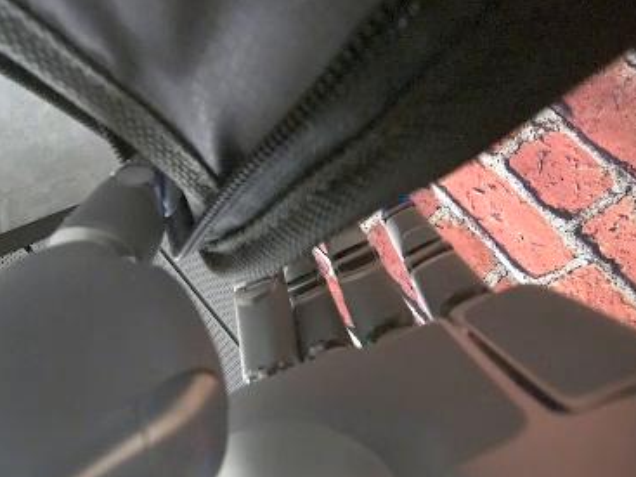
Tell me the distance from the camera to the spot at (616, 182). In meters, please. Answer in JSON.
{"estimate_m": 0.405}
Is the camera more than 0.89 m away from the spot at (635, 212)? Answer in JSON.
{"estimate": false}
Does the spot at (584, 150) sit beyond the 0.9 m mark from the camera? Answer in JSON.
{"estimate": false}
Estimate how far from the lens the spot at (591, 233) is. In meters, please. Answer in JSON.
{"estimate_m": 0.431}
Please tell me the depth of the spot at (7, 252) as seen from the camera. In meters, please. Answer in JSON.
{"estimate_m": 1.198}
